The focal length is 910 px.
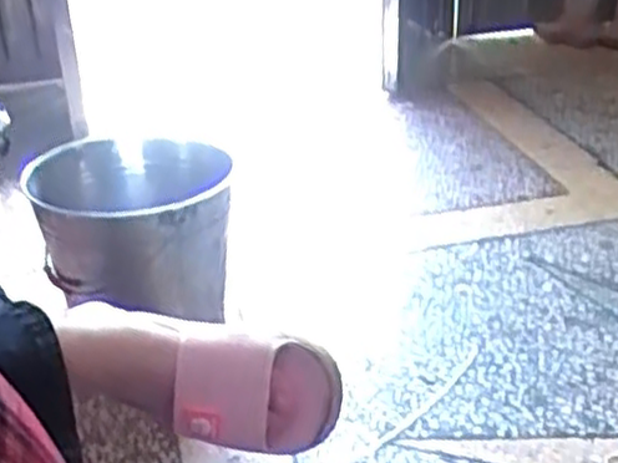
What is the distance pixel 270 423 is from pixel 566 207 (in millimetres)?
1496

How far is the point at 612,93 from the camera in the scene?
2.463m

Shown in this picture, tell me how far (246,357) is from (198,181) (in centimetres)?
81.7

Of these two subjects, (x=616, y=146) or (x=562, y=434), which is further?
(x=616, y=146)

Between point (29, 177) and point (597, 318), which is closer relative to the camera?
point (29, 177)

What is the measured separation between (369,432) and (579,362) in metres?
0.393

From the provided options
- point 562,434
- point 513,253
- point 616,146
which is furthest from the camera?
point 616,146

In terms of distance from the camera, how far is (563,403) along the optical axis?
1.416 m

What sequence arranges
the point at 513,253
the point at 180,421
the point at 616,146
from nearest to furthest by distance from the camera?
the point at 180,421 < the point at 513,253 < the point at 616,146

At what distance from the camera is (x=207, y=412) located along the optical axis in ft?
2.228

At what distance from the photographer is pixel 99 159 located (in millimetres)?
1551

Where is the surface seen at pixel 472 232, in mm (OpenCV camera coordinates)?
(361, 1, 1990)

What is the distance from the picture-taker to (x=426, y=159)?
2375mm

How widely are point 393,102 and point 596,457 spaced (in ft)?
5.627

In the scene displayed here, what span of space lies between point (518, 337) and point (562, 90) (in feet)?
4.112

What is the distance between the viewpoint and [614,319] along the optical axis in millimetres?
1631

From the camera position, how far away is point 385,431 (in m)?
1.384

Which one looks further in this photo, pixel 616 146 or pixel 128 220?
pixel 616 146

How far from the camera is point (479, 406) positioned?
4.672 feet

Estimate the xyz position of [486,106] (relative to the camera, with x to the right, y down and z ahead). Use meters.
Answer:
(0.519, -0.366, 2.647)

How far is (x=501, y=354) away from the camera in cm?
154.3

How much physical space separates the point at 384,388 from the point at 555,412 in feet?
0.887

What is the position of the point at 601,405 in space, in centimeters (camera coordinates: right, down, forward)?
(46.0, 27.4, 140.6)
